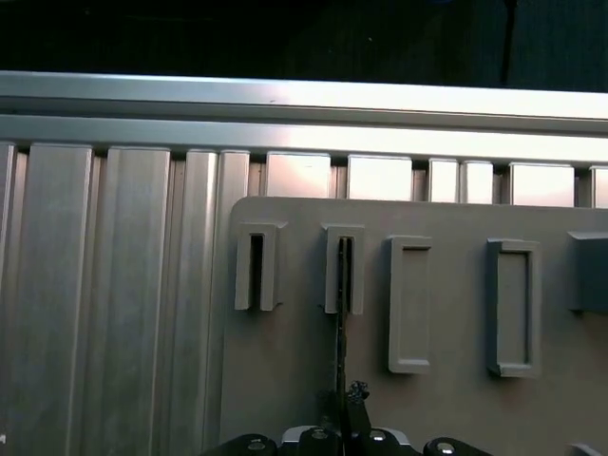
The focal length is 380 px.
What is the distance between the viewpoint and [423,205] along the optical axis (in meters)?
0.176

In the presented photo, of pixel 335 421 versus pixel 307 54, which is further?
pixel 307 54

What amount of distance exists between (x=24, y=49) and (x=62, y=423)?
4.015 ft

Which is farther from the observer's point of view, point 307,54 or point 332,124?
point 307,54

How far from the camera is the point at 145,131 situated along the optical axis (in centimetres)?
18.2

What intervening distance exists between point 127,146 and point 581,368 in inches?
9.45

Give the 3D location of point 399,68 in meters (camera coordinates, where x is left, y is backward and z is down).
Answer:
(-0.261, -1.007, -0.442)

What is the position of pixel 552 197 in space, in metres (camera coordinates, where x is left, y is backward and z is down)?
(-0.121, -0.181, -0.017)

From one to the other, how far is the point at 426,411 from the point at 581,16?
1295 millimetres

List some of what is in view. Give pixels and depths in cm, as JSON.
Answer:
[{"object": "slotted block", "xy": [358, 275], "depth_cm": 15.3}]

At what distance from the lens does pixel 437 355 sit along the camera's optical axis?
172 mm

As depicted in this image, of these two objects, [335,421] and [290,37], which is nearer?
[335,421]

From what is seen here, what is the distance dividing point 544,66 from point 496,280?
3.674ft

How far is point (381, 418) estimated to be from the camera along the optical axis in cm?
17.0

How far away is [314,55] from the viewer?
100.9cm

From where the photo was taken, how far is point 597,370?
0.174 m

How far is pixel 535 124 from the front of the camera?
185mm

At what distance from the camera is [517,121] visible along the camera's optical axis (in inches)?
7.26
